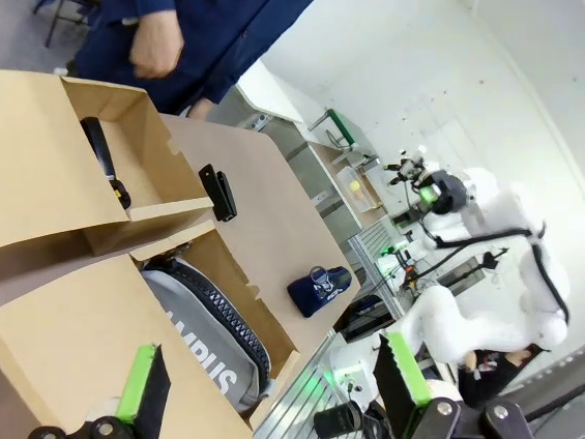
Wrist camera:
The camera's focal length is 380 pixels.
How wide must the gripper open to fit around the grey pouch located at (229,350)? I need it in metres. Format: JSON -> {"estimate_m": 0.065}
